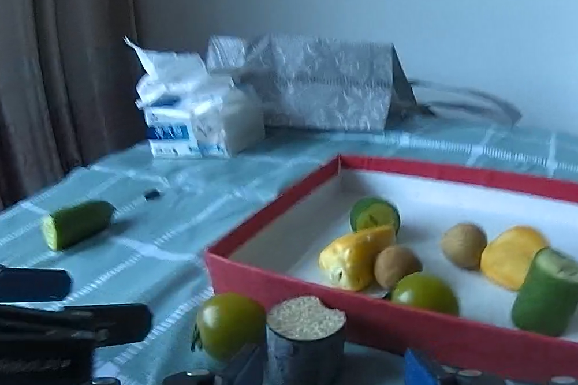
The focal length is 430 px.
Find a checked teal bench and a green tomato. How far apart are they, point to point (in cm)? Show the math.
Checked teal bench: pixel (118, 256), depth ≈ 31.1 cm
Green tomato: pixel (228, 324), depth ≈ 19.8 cm
Difference in the image plane ≈ 12.4 cm
Depth difference = 31.1 - 19.8 = 11.3 cm
Distance = √(difference in the image plane² + depth difference²) = √(12.4² + 11.3²) = 16.8 cm
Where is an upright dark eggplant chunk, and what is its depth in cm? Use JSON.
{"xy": [305, 351], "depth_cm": 17.3}
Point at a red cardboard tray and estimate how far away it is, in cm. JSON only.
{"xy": [522, 351], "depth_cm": 16.7}
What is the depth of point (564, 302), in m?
0.196
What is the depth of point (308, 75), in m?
0.554
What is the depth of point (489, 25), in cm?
66.4
